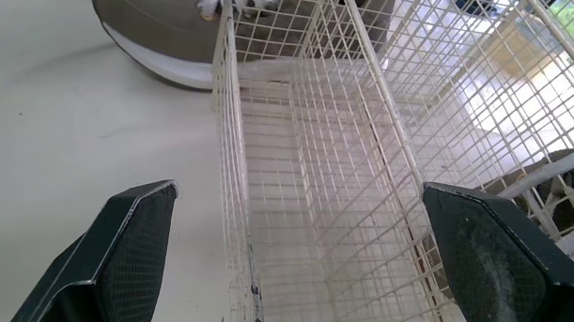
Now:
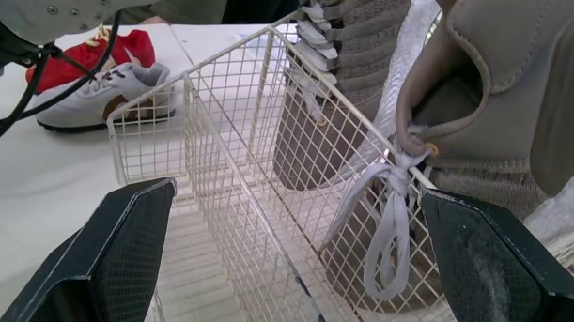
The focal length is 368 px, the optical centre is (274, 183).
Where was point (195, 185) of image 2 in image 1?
[298, 98]
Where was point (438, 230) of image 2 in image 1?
on the gripper
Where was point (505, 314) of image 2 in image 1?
on the gripper
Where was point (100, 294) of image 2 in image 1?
on the gripper
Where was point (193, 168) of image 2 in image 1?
[302, 78]
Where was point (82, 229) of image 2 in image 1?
on the gripper
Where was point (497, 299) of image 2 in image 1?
on the gripper
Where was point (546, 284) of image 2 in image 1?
on the gripper
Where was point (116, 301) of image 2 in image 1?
on the gripper
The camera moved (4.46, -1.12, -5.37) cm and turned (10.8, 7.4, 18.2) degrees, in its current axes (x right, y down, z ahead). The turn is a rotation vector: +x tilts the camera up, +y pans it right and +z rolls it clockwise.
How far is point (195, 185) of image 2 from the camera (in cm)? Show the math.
Same point in image 1: (298, 98)
Lens distortion: small
Without the rotation = (298, 98) rotated by (-10.8, -7.4, -18.2) degrees = (235, 172)
Disparity in x = 235 - 195 = 40 px
Pixels from centre = 235 - 274 = -39 px
Depth = (focal length * move right - pixels from centre * move ahead) / disparity = (368 * 4.46 - (-39) * (-5.37)) / 40 = (1641.28 - 209.43) / 40 = 1431.85 / 40 = 35.8 cm
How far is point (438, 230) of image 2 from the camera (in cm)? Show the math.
Same point in image 1: it moves with the camera, so can't triangulate
Estimated depth ~ 9.3 cm
